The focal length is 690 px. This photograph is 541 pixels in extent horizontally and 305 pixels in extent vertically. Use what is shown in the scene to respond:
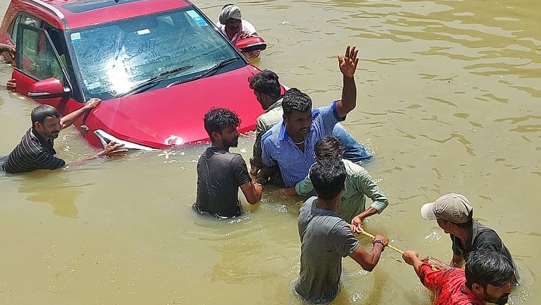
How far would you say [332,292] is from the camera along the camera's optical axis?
4.33 m

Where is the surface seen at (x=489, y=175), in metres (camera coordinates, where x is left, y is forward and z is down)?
(-1.85, 5.79, 0.20)

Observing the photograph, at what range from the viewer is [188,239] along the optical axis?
5.22 metres

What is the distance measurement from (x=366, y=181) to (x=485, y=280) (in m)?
1.62

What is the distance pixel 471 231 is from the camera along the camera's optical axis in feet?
13.0

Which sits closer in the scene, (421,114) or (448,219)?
(448,219)

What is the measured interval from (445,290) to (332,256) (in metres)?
0.77

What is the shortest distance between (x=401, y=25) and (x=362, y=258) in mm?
6724

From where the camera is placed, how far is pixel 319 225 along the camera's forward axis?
3.99 m

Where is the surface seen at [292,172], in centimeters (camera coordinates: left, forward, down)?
(-17, 537, 16)

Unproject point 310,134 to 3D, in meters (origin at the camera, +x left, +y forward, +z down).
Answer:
(-0.31, 5.27, -0.14)

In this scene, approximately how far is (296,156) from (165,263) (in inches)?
50.0

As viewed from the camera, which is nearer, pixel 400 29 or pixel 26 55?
pixel 26 55

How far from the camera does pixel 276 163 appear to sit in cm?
549

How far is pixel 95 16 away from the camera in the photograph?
716 centimetres

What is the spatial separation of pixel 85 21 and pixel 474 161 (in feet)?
13.4

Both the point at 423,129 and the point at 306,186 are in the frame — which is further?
the point at 423,129

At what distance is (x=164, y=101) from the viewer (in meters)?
6.46

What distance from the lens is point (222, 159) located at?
5121 mm

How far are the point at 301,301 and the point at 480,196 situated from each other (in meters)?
1.94

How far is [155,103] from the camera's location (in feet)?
21.1

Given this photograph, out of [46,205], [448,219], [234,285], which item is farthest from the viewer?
[46,205]

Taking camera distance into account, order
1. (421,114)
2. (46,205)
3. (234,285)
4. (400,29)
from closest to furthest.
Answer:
(234,285)
(46,205)
(421,114)
(400,29)
